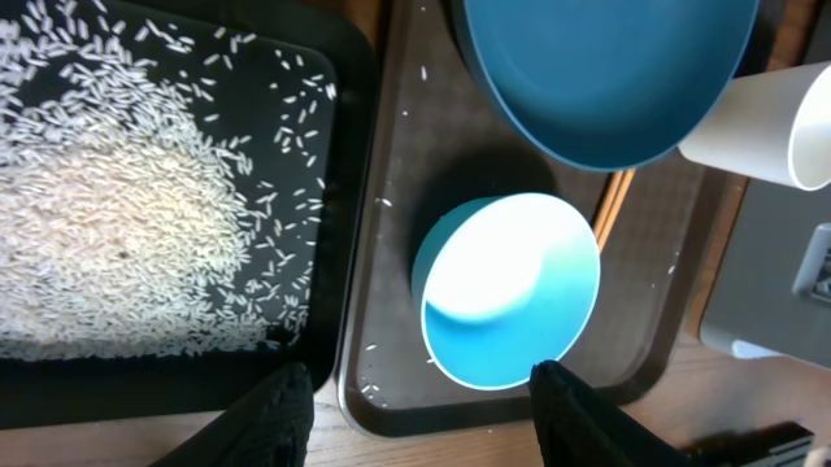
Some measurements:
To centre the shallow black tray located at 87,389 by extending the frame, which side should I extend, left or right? left
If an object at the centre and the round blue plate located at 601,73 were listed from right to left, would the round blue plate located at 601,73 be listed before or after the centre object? before
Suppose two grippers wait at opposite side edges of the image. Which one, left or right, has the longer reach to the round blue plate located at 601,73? left
